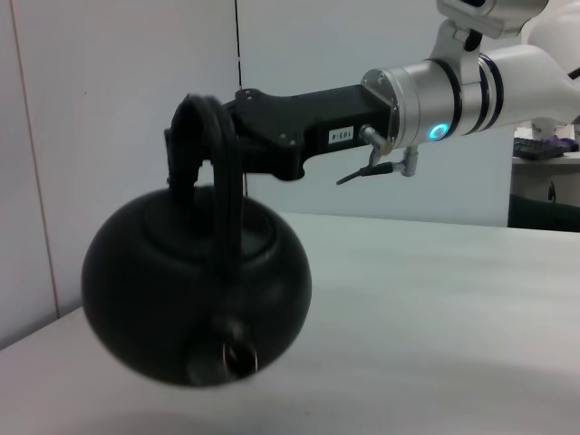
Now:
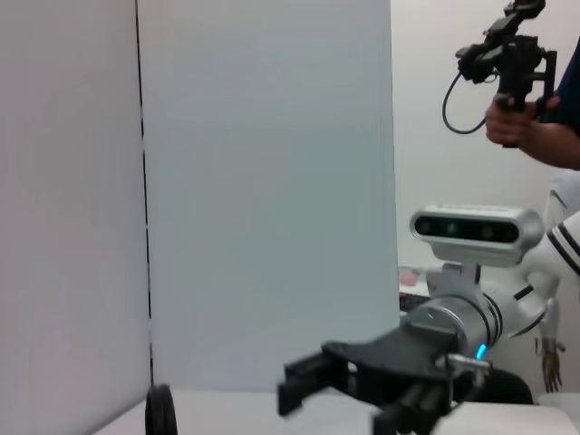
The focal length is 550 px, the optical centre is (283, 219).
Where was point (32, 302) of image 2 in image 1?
[132, 113]
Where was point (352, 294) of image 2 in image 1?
hidden
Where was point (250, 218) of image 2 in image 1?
[349, 34]
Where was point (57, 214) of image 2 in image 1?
[149, 22]
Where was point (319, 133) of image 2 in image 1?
out of view
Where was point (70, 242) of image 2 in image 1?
[163, 54]
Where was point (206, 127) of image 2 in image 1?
out of view
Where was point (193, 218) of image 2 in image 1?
[287, 36]
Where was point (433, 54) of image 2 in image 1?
out of view
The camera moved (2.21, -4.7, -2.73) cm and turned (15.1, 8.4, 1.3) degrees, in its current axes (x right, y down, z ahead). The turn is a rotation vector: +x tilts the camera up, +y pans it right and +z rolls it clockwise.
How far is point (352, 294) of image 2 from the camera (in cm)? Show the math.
In image 1: hidden, so can't triangulate
Depth ≈ 83.4 cm
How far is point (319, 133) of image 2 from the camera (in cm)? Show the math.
In image 1: out of view, so can't triangulate
Depth ≈ 83.5 cm
